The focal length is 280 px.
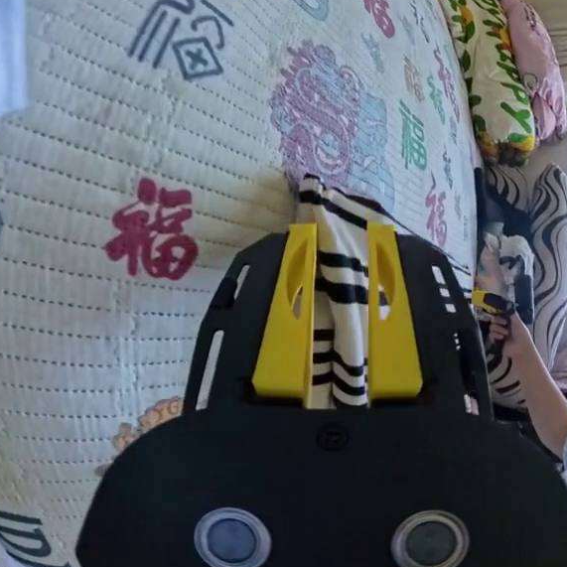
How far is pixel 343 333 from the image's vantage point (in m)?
0.18

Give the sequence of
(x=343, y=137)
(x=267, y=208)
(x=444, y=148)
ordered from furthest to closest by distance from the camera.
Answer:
(x=444, y=148) → (x=343, y=137) → (x=267, y=208)

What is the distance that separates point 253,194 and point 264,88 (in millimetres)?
69

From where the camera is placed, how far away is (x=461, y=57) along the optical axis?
635 mm

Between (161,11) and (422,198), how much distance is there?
347 millimetres

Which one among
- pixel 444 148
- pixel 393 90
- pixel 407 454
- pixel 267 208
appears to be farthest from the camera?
pixel 444 148

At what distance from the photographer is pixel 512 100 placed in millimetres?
617

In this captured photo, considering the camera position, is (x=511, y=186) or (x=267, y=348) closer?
(x=267, y=348)

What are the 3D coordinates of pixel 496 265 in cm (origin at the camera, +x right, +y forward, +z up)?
(59.6, 64.1, 2.2)

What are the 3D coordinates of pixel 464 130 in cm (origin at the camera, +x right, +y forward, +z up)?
(48.1, 56.1, 39.8)

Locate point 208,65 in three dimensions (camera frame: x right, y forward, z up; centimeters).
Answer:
(-4.7, 11.8, 11.3)

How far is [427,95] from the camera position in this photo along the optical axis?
340 millimetres

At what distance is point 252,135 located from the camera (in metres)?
0.15

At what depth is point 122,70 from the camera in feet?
0.31

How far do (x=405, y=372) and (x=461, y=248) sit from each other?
547 millimetres

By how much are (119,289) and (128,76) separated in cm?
9.5

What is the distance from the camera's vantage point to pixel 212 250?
144 millimetres

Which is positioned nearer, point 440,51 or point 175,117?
point 175,117

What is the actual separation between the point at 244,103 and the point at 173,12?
68 mm

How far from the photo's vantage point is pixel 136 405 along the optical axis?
0.12 metres

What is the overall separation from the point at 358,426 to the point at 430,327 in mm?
37

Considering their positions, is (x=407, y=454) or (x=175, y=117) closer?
(x=407, y=454)

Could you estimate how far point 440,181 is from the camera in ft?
1.22
